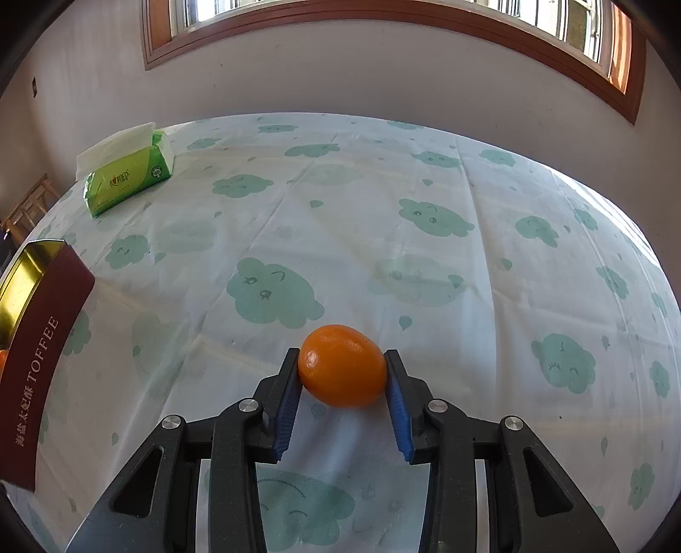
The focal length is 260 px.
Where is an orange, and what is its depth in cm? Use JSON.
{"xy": [341, 367], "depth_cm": 9.7}
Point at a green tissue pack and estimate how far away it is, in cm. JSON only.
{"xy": [154, 160], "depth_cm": 23.4}
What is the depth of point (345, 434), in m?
0.108
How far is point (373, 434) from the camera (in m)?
0.108
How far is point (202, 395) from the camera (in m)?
0.116
